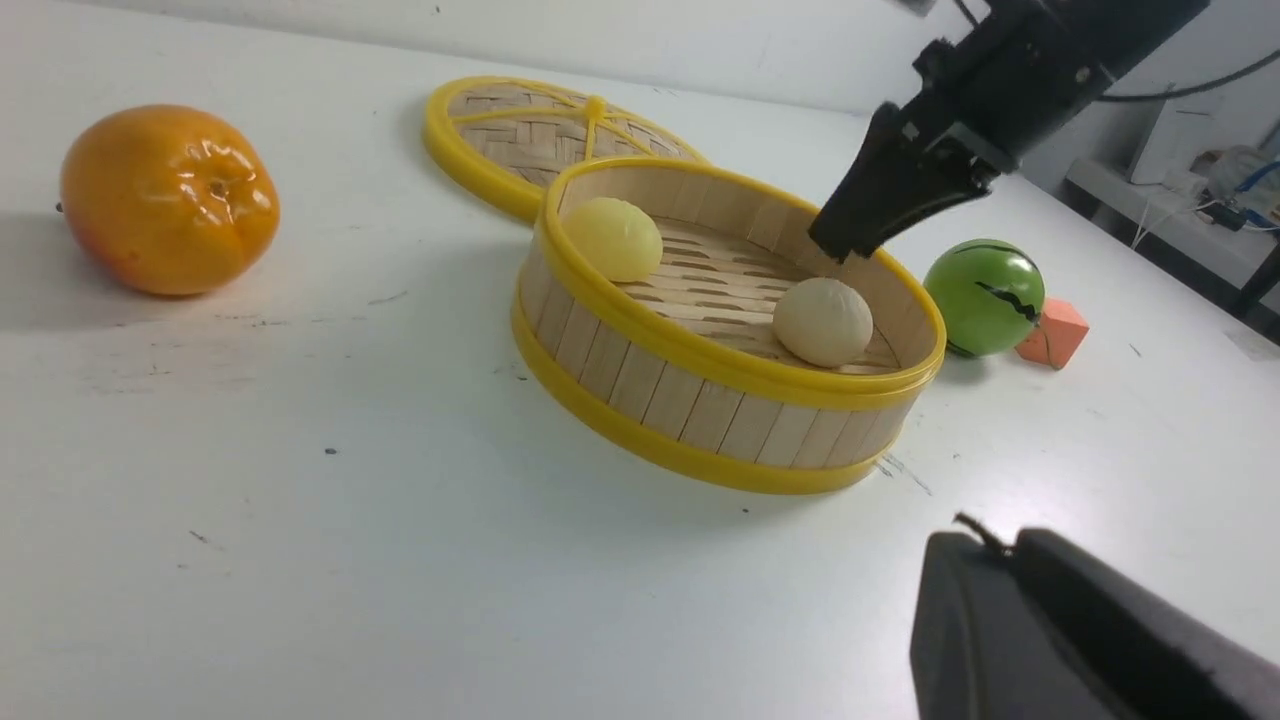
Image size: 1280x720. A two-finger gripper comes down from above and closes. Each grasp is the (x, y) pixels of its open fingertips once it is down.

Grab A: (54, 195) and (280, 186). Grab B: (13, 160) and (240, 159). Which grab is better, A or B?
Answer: A

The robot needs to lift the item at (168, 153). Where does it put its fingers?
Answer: [[50, 188], [284, 192]]

